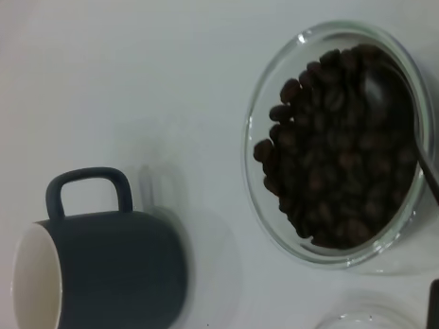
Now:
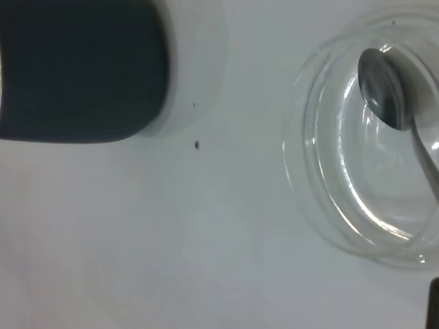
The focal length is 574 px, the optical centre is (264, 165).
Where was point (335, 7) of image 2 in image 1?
[330, 288]
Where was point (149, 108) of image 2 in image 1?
[168, 321]
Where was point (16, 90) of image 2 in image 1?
[72, 322]
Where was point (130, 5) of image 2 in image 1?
[161, 240]
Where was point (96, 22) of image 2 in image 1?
[136, 260]
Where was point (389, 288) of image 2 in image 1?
out of view
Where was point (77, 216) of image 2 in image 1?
out of view
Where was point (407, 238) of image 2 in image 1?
out of view
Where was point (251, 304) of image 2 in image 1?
out of view
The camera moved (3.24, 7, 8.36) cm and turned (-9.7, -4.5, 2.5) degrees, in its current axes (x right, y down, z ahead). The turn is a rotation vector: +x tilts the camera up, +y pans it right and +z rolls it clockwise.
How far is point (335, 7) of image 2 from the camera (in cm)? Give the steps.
In image 1: (330, 288)
Lens distortion: small
Without the rotation = (330, 288) rotated by (9.7, 4.5, -2.5) degrees = (378, 186)
Disparity in y = 186 − 7 = 179 px
Pixels from centre = 186 − 165 = 21 px
Depth = (focal length × move down − pixels from centre × move ahead) ÷ disparity = (574 × 7 − 21 × 8.36) ÷ 179 = (4018 − 175.56) ÷ 179 = 3842.44 ÷ 179 = 21.5 cm
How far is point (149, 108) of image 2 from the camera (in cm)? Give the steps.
In image 1: (168, 321)
Lens distortion: small
Without the rotation = (168, 321) rotated by (9.7, 4.5, -2.5) degrees = (221, 222)
Disparity in y = 222 − 108 = 114 px
Pixels from centre = 222 − 165 = 57 px
Depth = (focal length × move down − pixels from centre × move ahead) ÷ disparity = (574 × 7 − 57 × 8.36) ÷ 114 = (4018 − 476.52) ÷ 114 = 3541.48 ÷ 114 = 31.1 cm
